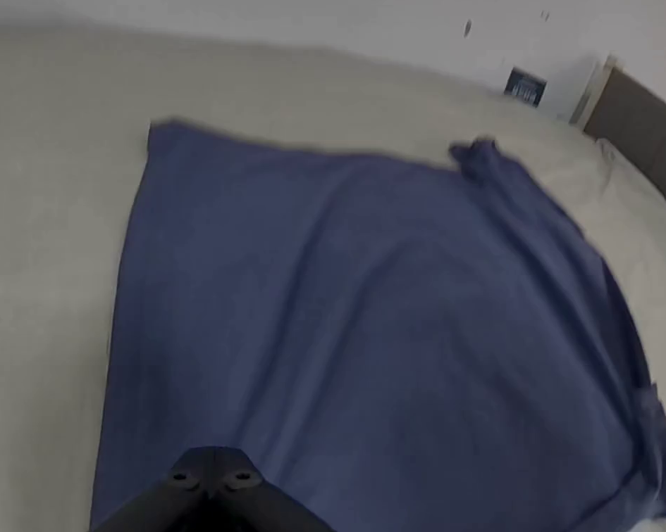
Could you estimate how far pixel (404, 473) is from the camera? 241 mm.
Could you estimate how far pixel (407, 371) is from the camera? 297 mm.
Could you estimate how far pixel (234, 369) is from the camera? 246 mm.
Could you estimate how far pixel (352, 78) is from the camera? 784 mm.
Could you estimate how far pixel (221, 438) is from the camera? 213 mm.
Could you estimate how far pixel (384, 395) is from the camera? 276 mm.
